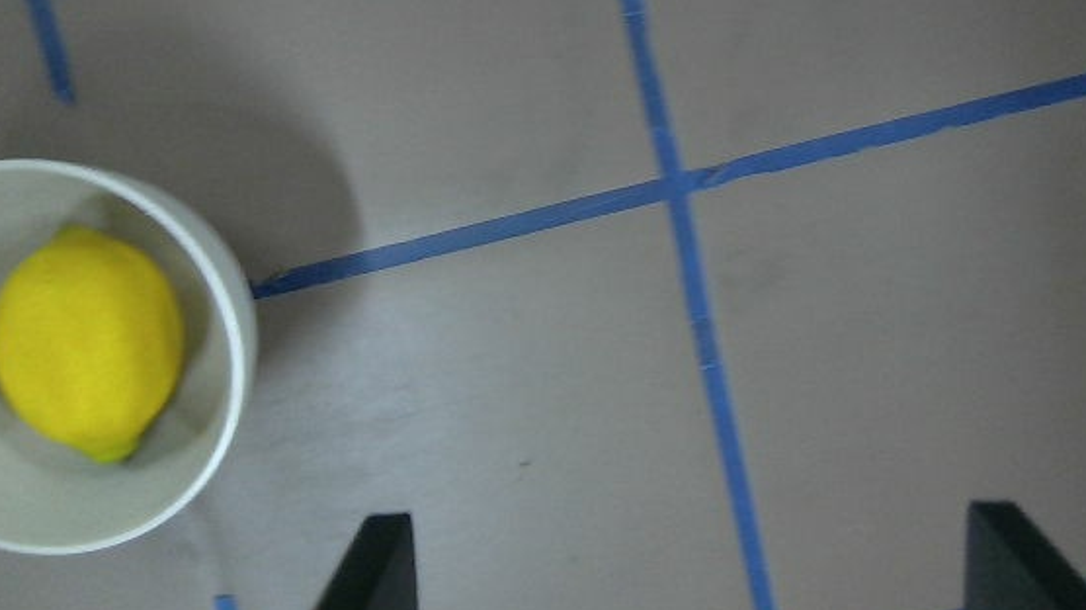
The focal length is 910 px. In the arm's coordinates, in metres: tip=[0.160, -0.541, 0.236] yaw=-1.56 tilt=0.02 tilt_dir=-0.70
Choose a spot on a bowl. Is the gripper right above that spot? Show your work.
Bowl: at (55, 503)
Going straight down, the gripper lands at: (638, 275)
Gap right in the picture ≈ -0.240 m
Gap up in the picture ≈ -0.078 m
Picture right, in the arm's axes = (cos(yaw), sin(yaw)) = (cos(-1.56), sin(-1.56)) = (0.011, -1.000)
Picture up, in the arm's axes = (-sin(yaw), cos(yaw)) = (1.000, 0.011)
Move = gap right × picture right + gap up × picture up = -0.240 × (0.011, -1.000) + (-0.078) × (1.000, 0.011) = (-0.081, 0.239) m
Goal = tip + move = (0.160, -0.541) + (-0.081, 0.239) = (0.079, -0.302) m
Distance to move = √((-0.081)² + 0.239²) = 0.252 m
Lined up (within 0.02 m)? 0.252 ≥ 0.02, so no
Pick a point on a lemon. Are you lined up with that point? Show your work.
Lemon: at (86, 315)
Going straight down, the gripper lands at: (638, 275)
Gap right in the picture ≈ -0.213 m
Gap up in the picture ≈ 0.001 m
Picture right, in the arm's axes = (cos(yaw), sin(yaw)) = (cos(-1.56), sin(-1.56)) = (0.011, -1.000)
Picture up, in the arm's axes = (-sin(yaw), cos(yaw)) = (1.000, 0.011)
Move = gap right × picture right + gap up × picture up = -0.213 × (0.011, -1.000) + 0.001 × (1.000, 0.011) = (-0.001, 0.213) m
Goal = tip + move = (0.160, -0.541) + (-0.001, 0.213) = (0.159, -0.328) m
Distance to move = √((-0.001)² + 0.213²) = 0.213 m
Lined up (within 0.02 m)? 0.213 ≥ 0.02, so no
